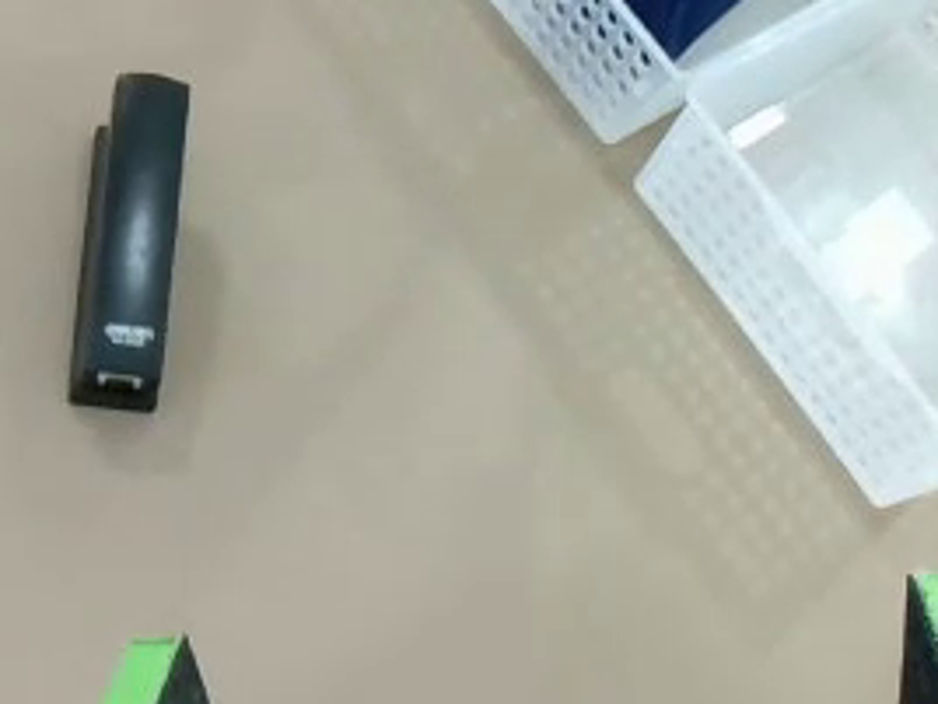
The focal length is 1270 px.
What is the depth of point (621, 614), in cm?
49.2
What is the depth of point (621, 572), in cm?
50.0
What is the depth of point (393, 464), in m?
0.487
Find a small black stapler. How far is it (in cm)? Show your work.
Pixel: (120, 334)
Edges: (112, 409), (146, 74)
Apparent size = √((146 - 112)² + (409 - 74)²) = 337 px
Actual size ≈ 12.1 cm
Distance = focal length · actual size / apparent size = 1270 · 12.1 / 337 = 45.6 cm
